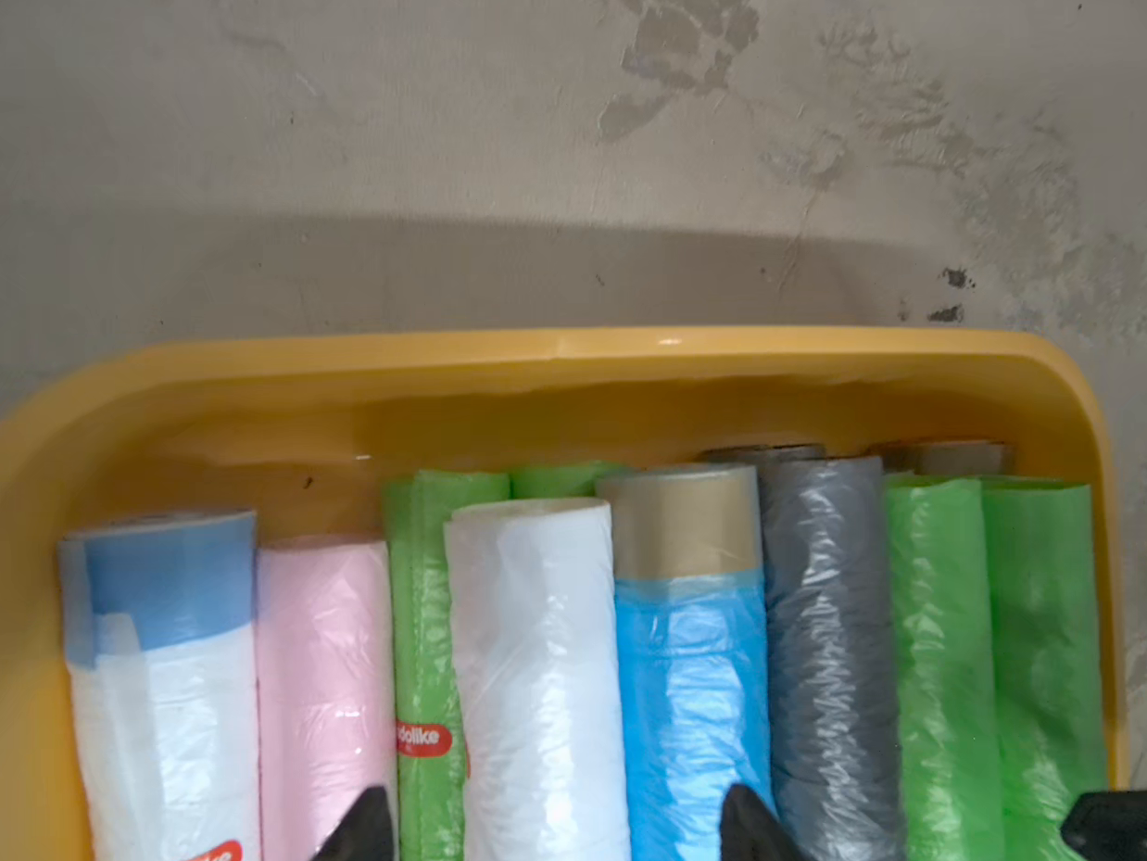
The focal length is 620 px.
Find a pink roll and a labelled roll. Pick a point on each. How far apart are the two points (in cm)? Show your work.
Pink roll: pixel (318, 671), depth ≈ 17.2 cm
Labelled roll: pixel (160, 736), depth ≈ 15.3 cm
Difference across the image ≈ 3.3 cm
Depth difference = 17.2 - 15.3 = 1.9 cm
Total distance = √(difference across the image² + depth difference²) = √(3.3² + 1.9²) = 3.8 cm
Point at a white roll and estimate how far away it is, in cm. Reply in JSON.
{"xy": [535, 736], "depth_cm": 14.9}
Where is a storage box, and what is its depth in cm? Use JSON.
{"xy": [517, 342], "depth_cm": 15.5}
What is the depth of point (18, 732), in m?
0.138
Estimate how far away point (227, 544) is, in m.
0.165
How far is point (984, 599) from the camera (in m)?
0.194
